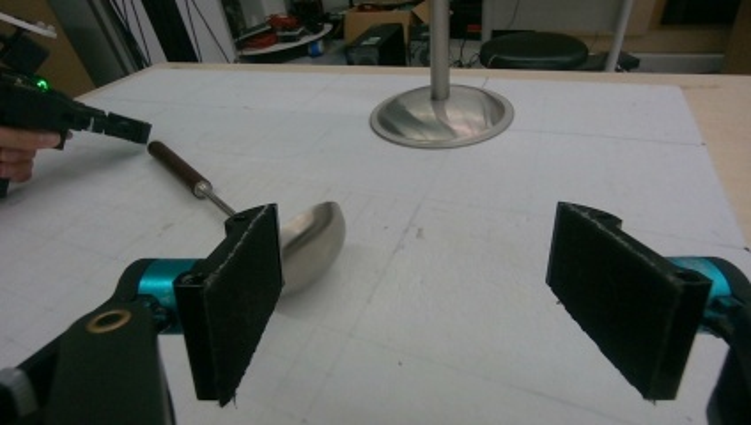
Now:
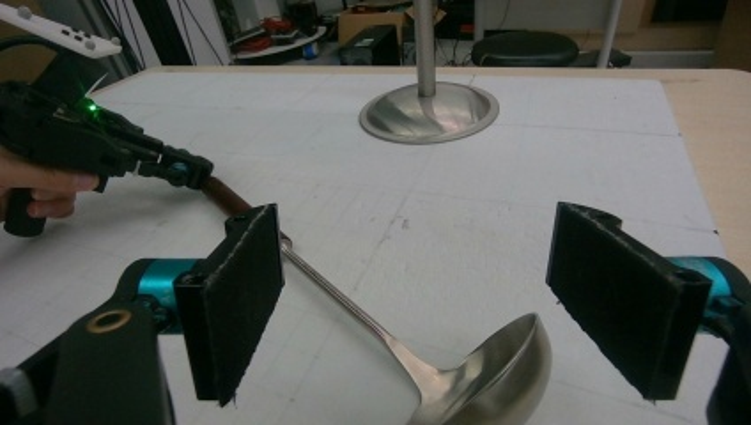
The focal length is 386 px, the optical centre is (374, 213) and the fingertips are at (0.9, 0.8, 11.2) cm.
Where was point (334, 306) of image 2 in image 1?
[347, 320]
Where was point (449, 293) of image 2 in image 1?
[466, 308]
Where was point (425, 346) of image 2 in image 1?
[444, 365]
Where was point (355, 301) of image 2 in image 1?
[368, 315]
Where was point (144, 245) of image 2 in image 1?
[149, 249]
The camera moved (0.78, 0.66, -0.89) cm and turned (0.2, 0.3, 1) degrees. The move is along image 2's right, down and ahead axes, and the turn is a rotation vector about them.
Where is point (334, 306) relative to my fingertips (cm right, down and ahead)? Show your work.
Same point in image 1: (347, 320)
Lens distortion: small
With the camera's turn undone = (347, 320) rotated by (-0.2, -0.3, -1) degrees = (347, 322)
Disparity in y = 322 - 306 = 16 px
Pixels from centre = 322 - 213 = 109 px
Depth = (focal length * move down - pixels from centre * move ahead) / disparity = (386 * 0.66 - 109 * (-0.89)) / 16 = (254.76 - (-97.01)) / 16 = 351.77 / 16 = 22.0 cm
Right of the camera = (x - centre x) * depth / focal length = (334 - 374) * 22.0 / 386 = -2.3 cm
Down from the camera = (y - centre y) * depth / focal length = (306 - 213) * 22.0 / 386 = 5.3 cm
Offset = (right, down, depth) - fingertips = (-2.3, 5.3, 22.0) - (0.9, 0.8, 11.2) = (-3.2, 4.5, 10.8) cm
Would closing now pinch that exact spot? no
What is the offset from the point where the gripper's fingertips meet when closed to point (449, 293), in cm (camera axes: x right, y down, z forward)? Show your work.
Same point in image 1: (466, 308)
Lens distortion: small
With the camera's turn undone = (466, 308) rotated by (-0.2, -0.3, -1) degrees = (466, 308)
Disparity in x = 466 - 449 = 17 px
Pixels from centre = 466 - 374 = 92 px
Depth = (focal length * move right - pixels from centre * move ahead) / disparity = (386 * 0.78 - 92 * (-0.89)) / 17 = (301.08 - (-81.88)) / 17 = 382.96 / 17 = 22.5 cm
Right of the camera = (x - centre x) * depth / focal length = (449 - 374) * 22.5 / 386 = 4.4 cm
Down from the camera = (y - centre y) * depth / focal length = (293 - 213) * 22.5 / 386 = 4.7 cm
Offset = (right, down, depth) - fingertips = (4.4, 4.7, 22.5) - (0.9, 0.8, 11.2) = (3.5, 3.9, 11.3) cm
Would closing now pinch that exact spot? no
